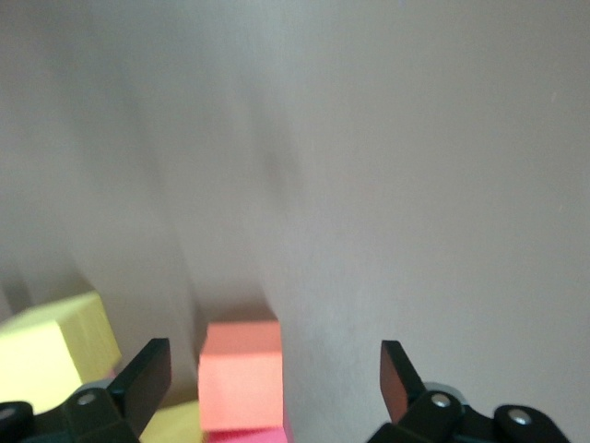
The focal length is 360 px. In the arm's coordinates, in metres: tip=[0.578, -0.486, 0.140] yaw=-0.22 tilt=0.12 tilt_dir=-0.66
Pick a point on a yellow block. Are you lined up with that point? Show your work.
Yellow block: pixel (58, 346)
Where the gripper would land: (267, 274)
Gap right in the picture ≈ -0.144 m
Gap up in the picture ≈ -0.029 m
Picture right, in the arm's axes = (cos(yaw), sin(yaw)) = (cos(-0.22), sin(-0.22)) = (0.976, -0.218)
Picture up, in the arm's axes = (-sin(yaw), cos(yaw)) = (0.218, 0.976)
Move = gap right · picture right + gap up · picture up = -0.144 · (0.976, -0.218) + (-0.029) · (0.218, 0.976) = (-0.147, 0.003) m
Goal = tip + move = (0.578, -0.486) + (-0.147, 0.003) = (0.431, -0.483) m
Distance to move = √((-0.147)² + 0.003²) = 0.147 m
Lined up (within 0.02 m)? 0.147 ≥ 0.02, so no
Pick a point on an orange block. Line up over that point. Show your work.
Orange block: pixel (241, 365)
Where the gripper would land: (267, 274)
Gap right in the picture ≈ -0.022 m
Gap up in the picture ≈ -0.046 m
Picture right, in the arm's axes = (cos(yaw), sin(yaw)) = (cos(-0.22), sin(-0.22)) = (0.976, -0.218)
Picture up, in the arm's axes = (-sin(yaw), cos(yaw)) = (0.218, 0.976)
Move = gap right · picture right + gap up · picture up = -0.022 · (0.976, -0.218) + (-0.046) · (0.218, 0.976) = (-0.032, -0.040) m
Goal = tip + move = (0.578, -0.486) + (-0.032, -0.040) = (0.546, -0.526) m
Distance to move = √((-0.032)² + (-0.040)²) = 0.051 m
Lined up before moving (within 0.02 m)? 0.051 ≥ 0.02, so no
